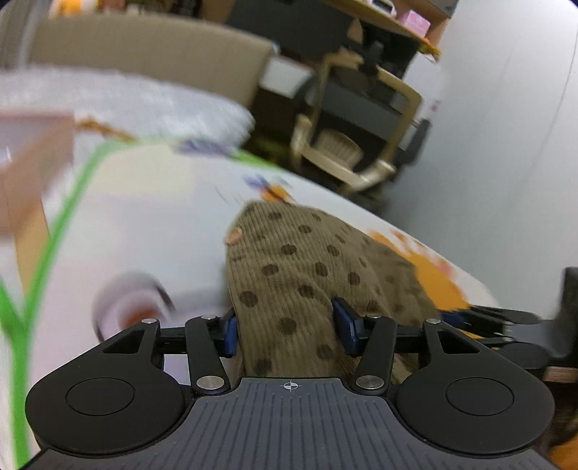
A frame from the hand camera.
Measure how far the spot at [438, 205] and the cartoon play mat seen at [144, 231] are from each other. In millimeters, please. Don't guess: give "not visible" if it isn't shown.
1259 millimetres
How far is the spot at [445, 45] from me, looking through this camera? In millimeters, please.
1182 millimetres
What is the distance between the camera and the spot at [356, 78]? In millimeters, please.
977 millimetres
